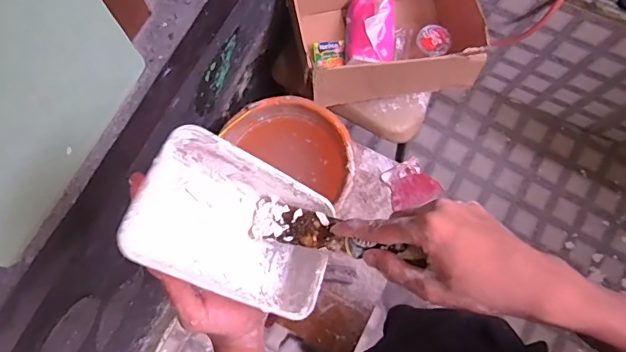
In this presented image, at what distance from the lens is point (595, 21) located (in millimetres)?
1143

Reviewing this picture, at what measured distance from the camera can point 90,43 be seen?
527 millimetres

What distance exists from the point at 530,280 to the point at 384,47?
2.611 ft

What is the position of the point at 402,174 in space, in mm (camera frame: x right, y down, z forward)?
(211, -4, 1104)

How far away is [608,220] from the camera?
152.0cm

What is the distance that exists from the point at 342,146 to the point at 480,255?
0.626 m

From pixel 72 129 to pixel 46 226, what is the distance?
138 mm

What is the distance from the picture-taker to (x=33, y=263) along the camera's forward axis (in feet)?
1.979

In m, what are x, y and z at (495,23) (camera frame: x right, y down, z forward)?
(0.520, -0.435, 1.334)

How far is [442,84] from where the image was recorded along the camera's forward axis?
98.1 cm

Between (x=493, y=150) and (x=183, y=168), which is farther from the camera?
(x=493, y=150)

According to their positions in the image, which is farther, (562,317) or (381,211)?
(381,211)

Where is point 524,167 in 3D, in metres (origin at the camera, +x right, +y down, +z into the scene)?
(0.721, -0.029, 1.596)

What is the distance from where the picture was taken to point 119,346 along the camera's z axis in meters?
1.161

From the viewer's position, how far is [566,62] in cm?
131.8

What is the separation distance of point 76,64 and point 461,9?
0.736 meters

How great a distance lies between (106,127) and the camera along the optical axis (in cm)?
62.1

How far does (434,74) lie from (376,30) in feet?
0.531

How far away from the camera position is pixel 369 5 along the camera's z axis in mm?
1063

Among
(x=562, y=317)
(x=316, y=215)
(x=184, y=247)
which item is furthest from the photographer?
(x=316, y=215)

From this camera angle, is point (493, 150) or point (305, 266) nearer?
point (305, 266)

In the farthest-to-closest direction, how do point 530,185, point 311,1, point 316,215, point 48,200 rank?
point 530,185 → point 311,1 → point 48,200 → point 316,215

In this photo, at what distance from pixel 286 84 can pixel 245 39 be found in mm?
232
